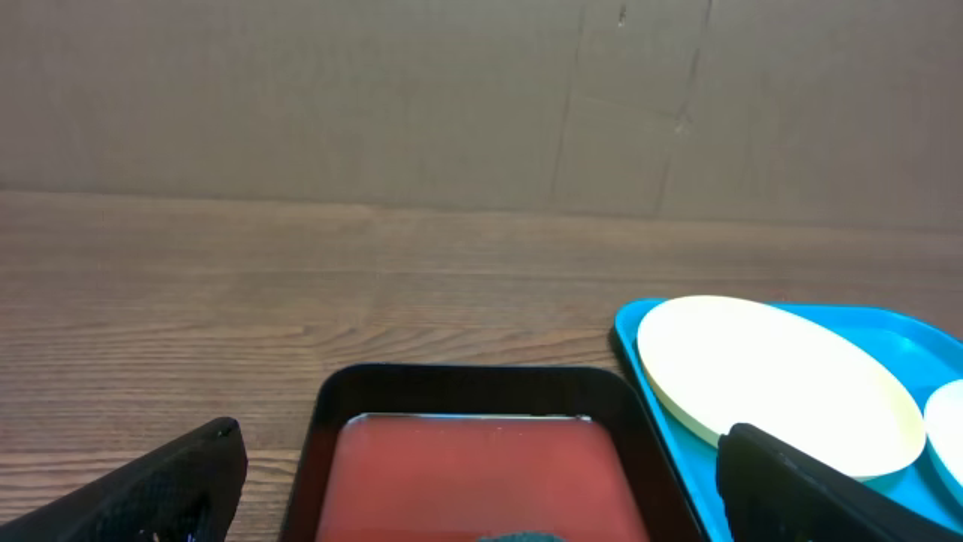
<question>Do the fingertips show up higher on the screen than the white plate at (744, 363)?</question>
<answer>No.</answer>
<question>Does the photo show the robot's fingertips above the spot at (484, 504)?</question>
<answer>Yes.</answer>
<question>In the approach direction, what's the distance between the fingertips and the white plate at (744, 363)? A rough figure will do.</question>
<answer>That'd be 9 inches.</answer>
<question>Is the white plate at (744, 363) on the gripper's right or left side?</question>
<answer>Right.</answer>
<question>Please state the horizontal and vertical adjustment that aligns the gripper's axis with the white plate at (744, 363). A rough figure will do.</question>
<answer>Move the gripper 8 inches to the right and 6 inches down.</answer>
